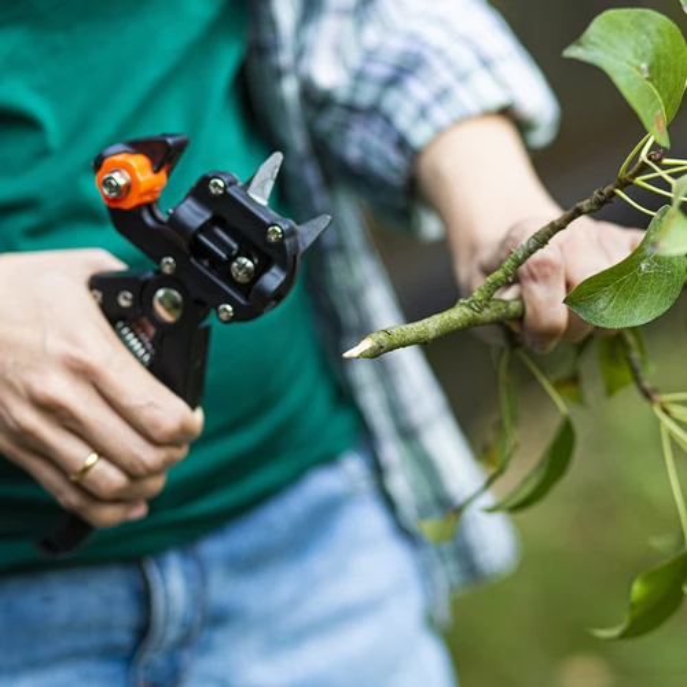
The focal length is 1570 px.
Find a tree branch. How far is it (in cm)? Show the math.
Location: (492, 283)
Edge pixels: (346, 357), (646, 165)
Apparent size = √((646 - 346)² + (357 - 165)²) = 356 px
True size ≈ 14.5 cm
Depth = focal length · true size / apparent size = 1570 · 14.5 / 356 = 63.9 cm
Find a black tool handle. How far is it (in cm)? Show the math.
Location: (179, 385)
Edge pixels: (52, 555), (206, 324)
Apparent size = √((206 - 52)² + (555 - 324)²) = 278 px
True size ≈ 13.0 cm
Depth = focal length · true size / apparent size = 1570 · 13.0 / 278 = 73.4 cm
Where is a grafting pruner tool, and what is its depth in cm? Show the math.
Location: (191, 267)
Edge pixels: (68, 551), (224, 172)
Apparent size = √((224 - 68)² + (551 - 172)²) = 410 px
True size ≈ 18.7 cm
Depth = focal length · true size / apparent size = 1570 · 18.7 / 410 = 71.6 cm
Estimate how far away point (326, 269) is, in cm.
102.1
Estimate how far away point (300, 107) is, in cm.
94.9
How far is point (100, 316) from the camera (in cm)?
73.6
